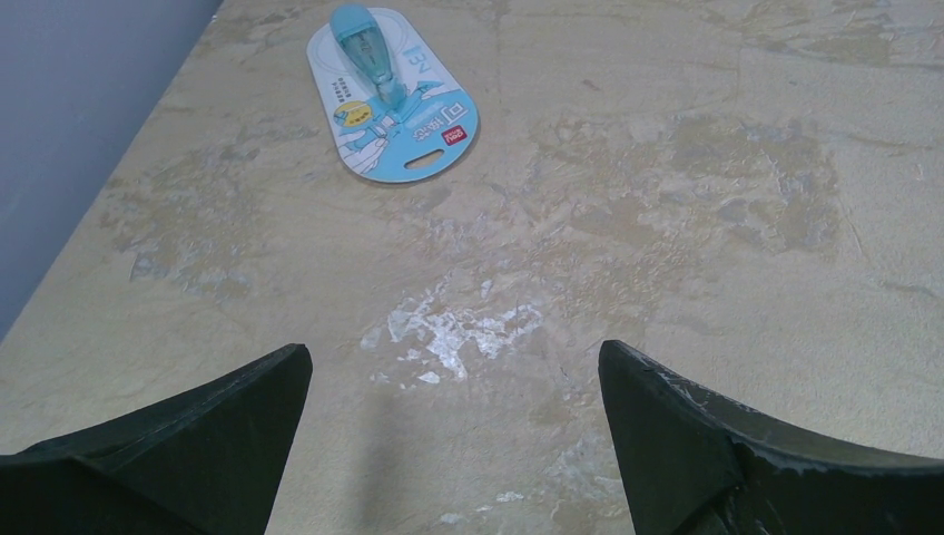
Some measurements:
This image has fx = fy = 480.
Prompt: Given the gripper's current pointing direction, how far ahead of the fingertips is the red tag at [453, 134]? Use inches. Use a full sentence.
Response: Along the gripper's pointing direction, the red tag at [453, 134] lies ahead of the fingertips by 5.8 in.

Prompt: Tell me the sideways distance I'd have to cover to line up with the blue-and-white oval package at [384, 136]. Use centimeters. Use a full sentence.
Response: With respect to the gripper tips, the lateral displacement of the blue-and-white oval package at [384, 136] is 4.4 cm to the left.

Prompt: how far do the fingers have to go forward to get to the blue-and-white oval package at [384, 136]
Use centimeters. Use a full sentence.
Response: The forward offset of the blue-and-white oval package at [384, 136] from the gripper's fingertips along the approach axis is 15.2 cm.

